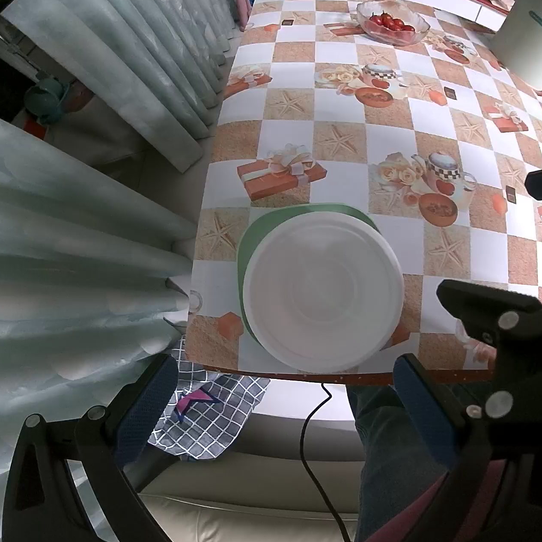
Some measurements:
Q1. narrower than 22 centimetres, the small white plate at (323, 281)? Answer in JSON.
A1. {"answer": true}

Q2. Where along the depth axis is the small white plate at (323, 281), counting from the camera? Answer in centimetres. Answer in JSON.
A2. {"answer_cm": 24.4}

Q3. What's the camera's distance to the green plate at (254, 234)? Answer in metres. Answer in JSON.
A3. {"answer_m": 0.222}

